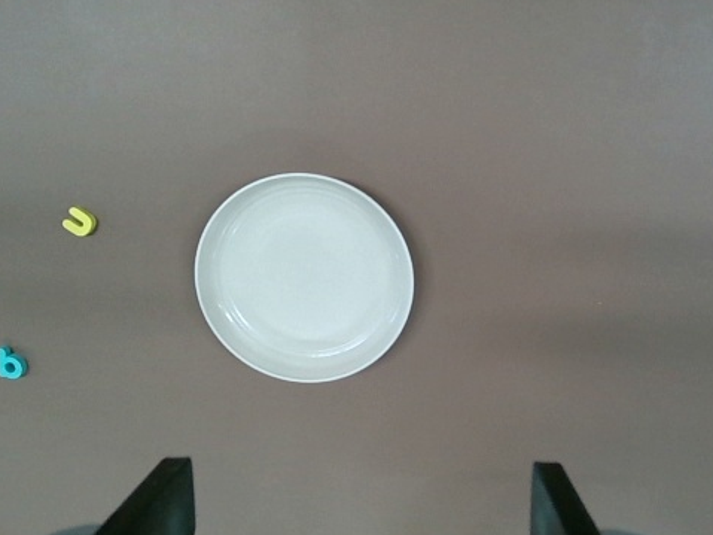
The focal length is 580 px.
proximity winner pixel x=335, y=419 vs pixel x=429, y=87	Pixel x=429, y=87.
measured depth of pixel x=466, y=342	55 cm.
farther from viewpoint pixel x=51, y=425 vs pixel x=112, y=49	Pixel x=51, y=425.
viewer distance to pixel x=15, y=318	60 cm.
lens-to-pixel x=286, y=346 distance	57 cm.
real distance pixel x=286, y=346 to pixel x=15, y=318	27 cm.
